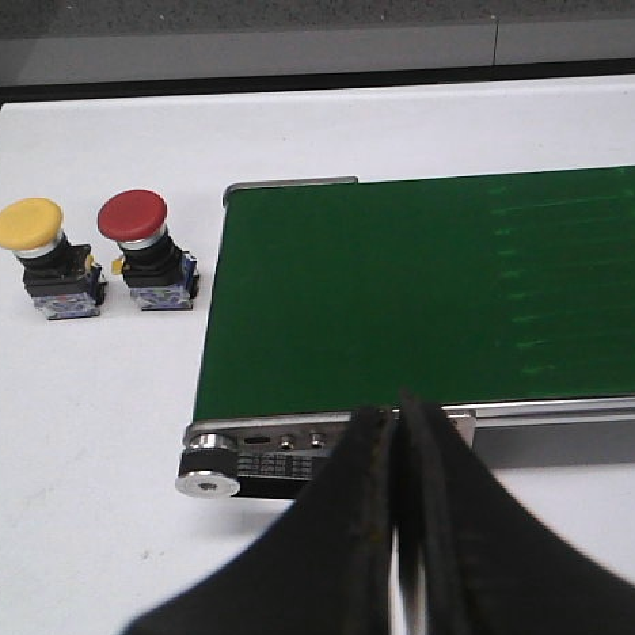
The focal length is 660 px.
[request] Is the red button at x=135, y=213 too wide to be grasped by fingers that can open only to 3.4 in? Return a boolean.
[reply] False
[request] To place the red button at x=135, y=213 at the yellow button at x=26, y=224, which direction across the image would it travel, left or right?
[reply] Left
